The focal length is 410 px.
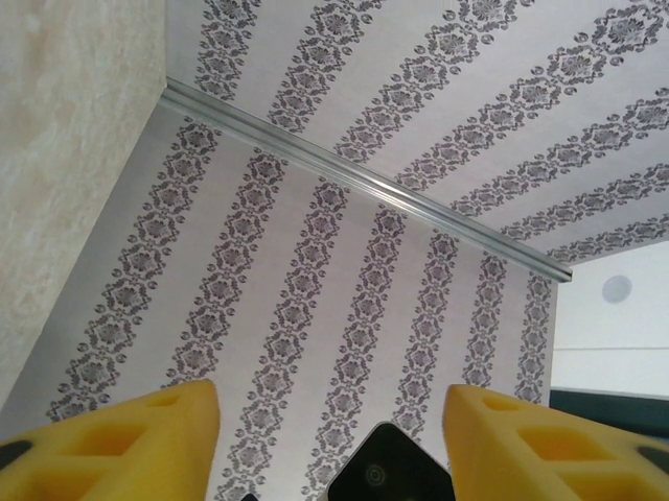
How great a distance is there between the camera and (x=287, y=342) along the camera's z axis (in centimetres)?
71.9

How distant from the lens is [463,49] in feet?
1.67

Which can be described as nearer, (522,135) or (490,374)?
(522,135)

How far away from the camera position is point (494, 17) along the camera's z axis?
459 millimetres

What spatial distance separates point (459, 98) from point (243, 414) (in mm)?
591

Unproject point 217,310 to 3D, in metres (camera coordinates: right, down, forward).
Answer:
(-0.183, 0.095, 0.687)

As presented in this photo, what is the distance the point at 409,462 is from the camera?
16.8cm

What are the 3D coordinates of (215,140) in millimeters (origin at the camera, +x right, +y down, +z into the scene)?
(-203, -207, 747)

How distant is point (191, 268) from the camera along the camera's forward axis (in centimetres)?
68.6

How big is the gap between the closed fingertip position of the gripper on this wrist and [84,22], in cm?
37.9

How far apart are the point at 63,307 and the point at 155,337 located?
0.449ft

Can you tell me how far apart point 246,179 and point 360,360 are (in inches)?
15.56

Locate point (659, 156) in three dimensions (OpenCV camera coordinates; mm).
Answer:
(479, -142, 587)

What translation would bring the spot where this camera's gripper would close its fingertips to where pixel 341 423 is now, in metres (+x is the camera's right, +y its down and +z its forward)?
(0.023, 0.266, 0.632)

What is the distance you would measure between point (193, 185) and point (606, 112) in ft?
2.08

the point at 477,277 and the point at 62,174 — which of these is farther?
the point at 477,277

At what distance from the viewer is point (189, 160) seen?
2.367 feet

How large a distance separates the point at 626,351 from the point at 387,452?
4.430 ft

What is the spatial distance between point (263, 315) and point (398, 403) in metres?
0.31

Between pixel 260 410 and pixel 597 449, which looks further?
pixel 260 410

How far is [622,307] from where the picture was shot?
1.24 meters

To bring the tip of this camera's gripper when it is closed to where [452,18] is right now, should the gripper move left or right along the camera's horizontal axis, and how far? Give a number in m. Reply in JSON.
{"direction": "right", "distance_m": 0.144}

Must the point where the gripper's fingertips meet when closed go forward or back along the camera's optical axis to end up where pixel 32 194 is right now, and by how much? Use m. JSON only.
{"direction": "forward", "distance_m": 0.266}

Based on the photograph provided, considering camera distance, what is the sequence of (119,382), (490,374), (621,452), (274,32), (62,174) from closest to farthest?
(621,452) < (62,174) < (274,32) < (119,382) < (490,374)

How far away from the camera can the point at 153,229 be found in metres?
0.68

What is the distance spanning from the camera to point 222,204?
728 mm

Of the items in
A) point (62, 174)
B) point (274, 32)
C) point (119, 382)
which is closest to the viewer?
point (62, 174)
